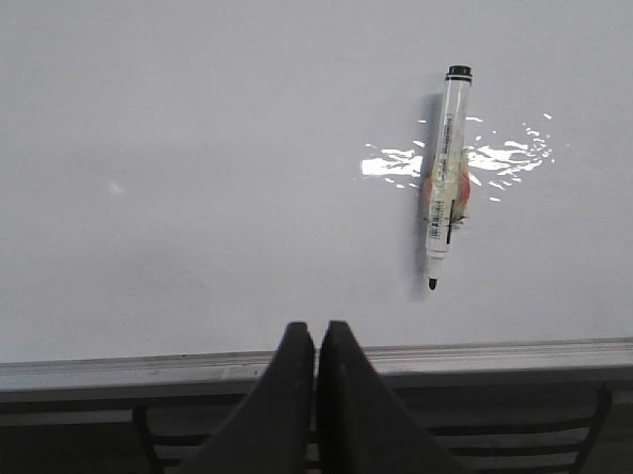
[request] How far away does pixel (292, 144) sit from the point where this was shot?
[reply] 33.8 centimetres
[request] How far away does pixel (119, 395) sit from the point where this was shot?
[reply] 36.5 centimetres
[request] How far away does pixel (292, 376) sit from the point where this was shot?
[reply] 8.9 centimetres
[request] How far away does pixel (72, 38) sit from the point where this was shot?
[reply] 32.7 centimetres
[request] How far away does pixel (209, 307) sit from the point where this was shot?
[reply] 35.6 centimetres
